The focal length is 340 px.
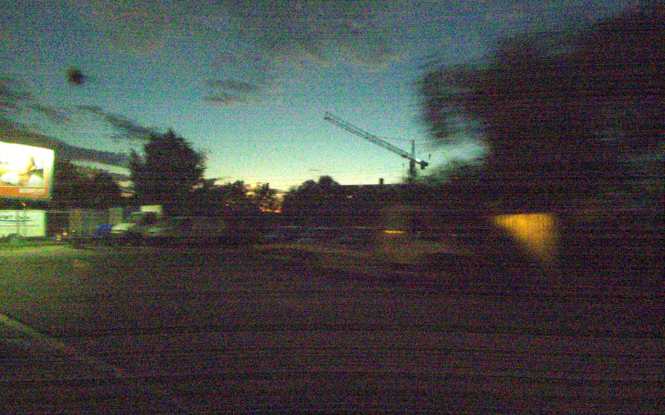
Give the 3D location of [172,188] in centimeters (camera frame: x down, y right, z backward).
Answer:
(-212, -1376, -2921)

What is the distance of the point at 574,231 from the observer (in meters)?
13.5

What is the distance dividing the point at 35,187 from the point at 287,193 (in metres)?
28.6

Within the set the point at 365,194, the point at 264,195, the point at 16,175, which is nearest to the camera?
the point at 16,175

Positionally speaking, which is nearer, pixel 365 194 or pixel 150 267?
pixel 150 267

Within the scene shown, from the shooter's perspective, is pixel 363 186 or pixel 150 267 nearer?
pixel 150 267

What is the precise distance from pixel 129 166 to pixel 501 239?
29.5 m

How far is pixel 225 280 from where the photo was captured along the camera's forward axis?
31.0ft

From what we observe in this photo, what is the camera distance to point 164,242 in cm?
2002

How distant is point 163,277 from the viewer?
9.61 metres

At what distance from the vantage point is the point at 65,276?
9328mm

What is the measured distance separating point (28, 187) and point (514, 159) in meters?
23.4

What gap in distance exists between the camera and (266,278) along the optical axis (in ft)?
32.5

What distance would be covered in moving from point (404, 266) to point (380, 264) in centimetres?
65

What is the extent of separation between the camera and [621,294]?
9037mm

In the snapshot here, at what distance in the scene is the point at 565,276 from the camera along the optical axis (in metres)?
10.8

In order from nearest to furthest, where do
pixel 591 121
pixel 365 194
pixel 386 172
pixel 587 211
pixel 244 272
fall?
pixel 591 121 → pixel 587 211 → pixel 244 272 → pixel 386 172 → pixel 365 194

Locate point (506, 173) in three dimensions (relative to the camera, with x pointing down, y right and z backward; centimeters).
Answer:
(-101, 449, -880)

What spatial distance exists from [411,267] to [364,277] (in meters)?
2.14

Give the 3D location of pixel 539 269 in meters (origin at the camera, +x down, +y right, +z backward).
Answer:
(1.74, 6.63, -10.94)

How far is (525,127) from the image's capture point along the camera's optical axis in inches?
268

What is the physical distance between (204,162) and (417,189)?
2069cm

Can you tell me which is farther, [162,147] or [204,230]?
[162,147]
